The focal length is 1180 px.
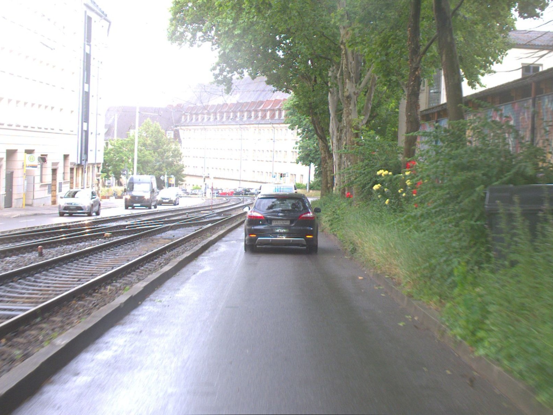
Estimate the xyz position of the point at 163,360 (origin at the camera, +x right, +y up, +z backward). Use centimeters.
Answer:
(-110, -149, -1160)

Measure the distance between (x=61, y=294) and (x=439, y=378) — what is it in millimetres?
9081

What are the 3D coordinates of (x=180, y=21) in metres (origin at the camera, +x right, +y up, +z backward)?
(-6.19, 11.88, -76.03)

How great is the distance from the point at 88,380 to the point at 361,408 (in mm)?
2545

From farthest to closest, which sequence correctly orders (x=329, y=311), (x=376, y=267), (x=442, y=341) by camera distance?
(x=376, y=267) → (x=329, y=311) → (x=442, y=341)

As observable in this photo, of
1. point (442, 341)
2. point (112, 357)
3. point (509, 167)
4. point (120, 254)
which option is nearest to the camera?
point (112, 357)

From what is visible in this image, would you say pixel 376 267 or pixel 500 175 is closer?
pixel 500 175

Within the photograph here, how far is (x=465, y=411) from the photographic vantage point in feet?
30.5

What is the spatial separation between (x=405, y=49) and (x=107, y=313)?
55.8 feet

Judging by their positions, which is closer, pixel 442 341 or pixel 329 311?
pixel 442 341

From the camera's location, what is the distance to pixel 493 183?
15189 mm

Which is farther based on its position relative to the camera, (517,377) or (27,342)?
(27,342)

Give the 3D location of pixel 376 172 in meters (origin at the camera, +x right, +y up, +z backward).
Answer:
(2.65, 0.92, -31.38)

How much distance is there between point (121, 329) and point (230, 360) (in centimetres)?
212

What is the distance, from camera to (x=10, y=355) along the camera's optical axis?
1175cm

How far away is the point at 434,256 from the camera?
52.2 ft

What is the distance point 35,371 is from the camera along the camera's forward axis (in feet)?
36.1

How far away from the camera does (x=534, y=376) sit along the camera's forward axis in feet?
28.6

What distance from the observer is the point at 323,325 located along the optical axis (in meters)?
14.6

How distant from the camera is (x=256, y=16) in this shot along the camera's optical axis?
54.7 metres

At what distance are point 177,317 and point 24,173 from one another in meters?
58.8

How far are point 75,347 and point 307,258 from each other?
15052mm

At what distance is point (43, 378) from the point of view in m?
9.58
